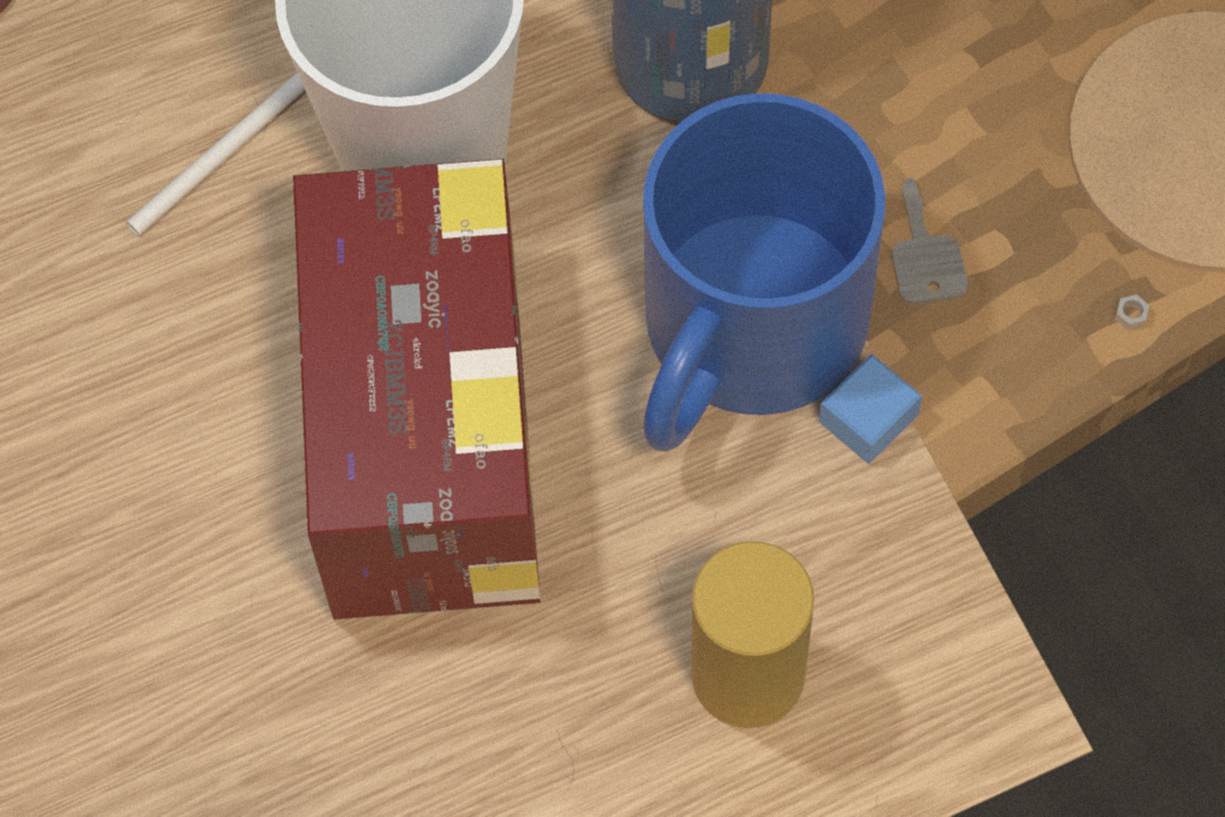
I'm wondering whether the mug near column 759, row 236 is less wide than 100 millimetres. Yes or no?

Yes

I'm wondering whether the block near column 870, row 408 is less wide than 10 millimetres. Yes or no?

No

Report the longest visible dimension of the mug near column 759, row 236. Give it in mm.

Lengthwise, the mug near column 759, row 236 comes in at around 106 millimetres.

